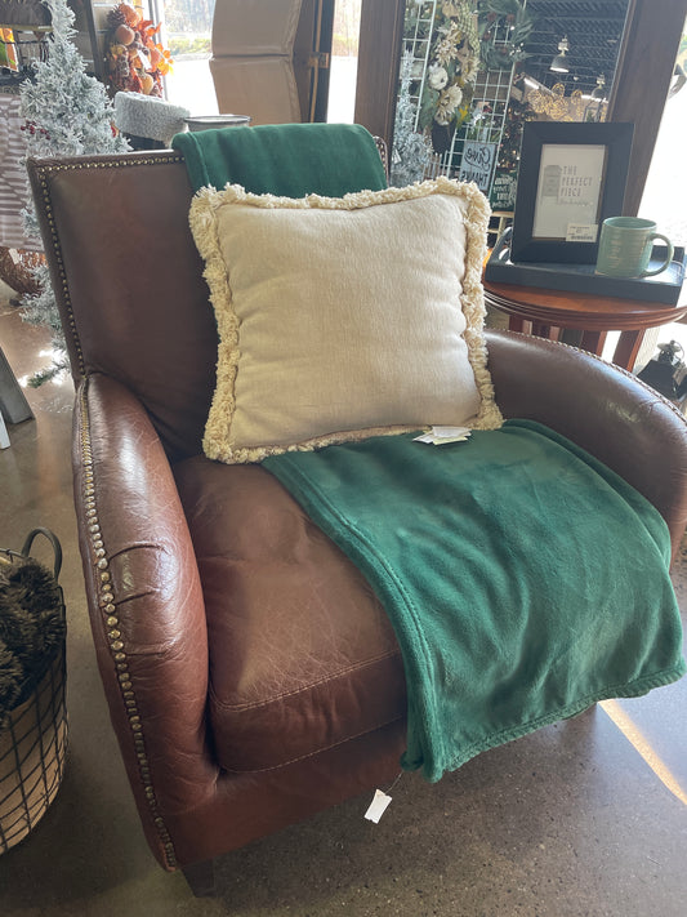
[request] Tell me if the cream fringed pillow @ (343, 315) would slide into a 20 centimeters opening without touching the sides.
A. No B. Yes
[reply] A
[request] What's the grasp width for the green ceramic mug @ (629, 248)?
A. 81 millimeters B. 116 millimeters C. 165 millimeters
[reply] B
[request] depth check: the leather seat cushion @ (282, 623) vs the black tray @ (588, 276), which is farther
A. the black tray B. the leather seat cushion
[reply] A
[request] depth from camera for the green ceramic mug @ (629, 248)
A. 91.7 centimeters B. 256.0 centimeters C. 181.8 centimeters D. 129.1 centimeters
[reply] C
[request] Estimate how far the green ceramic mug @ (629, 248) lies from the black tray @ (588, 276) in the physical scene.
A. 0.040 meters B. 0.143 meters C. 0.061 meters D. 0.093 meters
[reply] D
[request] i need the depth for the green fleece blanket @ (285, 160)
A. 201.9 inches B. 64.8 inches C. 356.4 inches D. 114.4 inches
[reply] B
